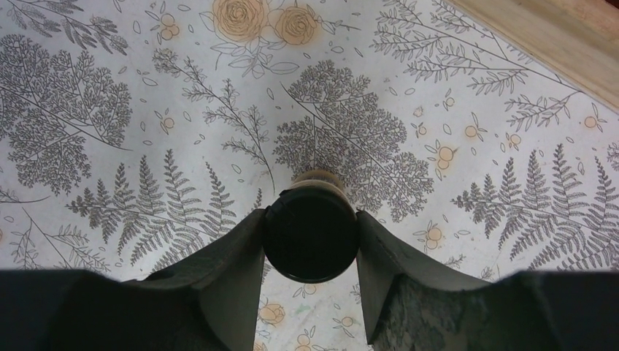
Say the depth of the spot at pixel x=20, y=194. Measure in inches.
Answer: 9.1
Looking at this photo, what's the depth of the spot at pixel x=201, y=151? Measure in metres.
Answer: 0.229
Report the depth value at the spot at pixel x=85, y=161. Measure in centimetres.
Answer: 23.0
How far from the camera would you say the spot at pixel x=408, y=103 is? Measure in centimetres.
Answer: 22.7
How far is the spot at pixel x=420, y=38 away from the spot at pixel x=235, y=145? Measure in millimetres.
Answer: 152
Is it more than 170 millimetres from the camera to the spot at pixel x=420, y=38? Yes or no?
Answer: Yes.
